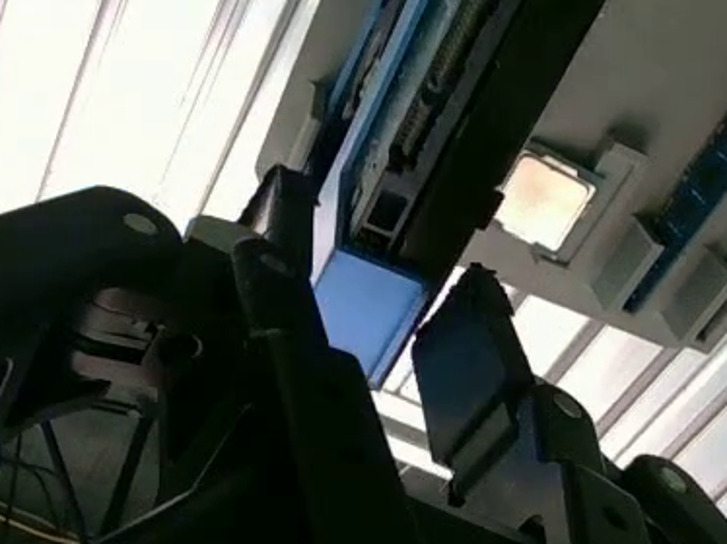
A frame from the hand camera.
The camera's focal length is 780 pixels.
what depth is the spot at pixel (533,424) at
In centimetres, please.
11.4

Which is nearer in depth, the spot at pixel (278,109) or the spot at pixel (345,484)?
spot at pixel (345,484)

Work out how far the spot at pixel (49,171) is from the camera's viewpoint. In centimetres, please.
31.4

What is the distance between the camera and the spot at pixel (356,335)? In centimetres, please.
15.7

Which is closer: the spot at pixel (712,389), the spot at pixel (689,529)?
spot at pixel (689,529)

What's the spatial distance between the spot at pixel (49,171) and the spot at pixel (712,389)? In centimetres, please.
31.7

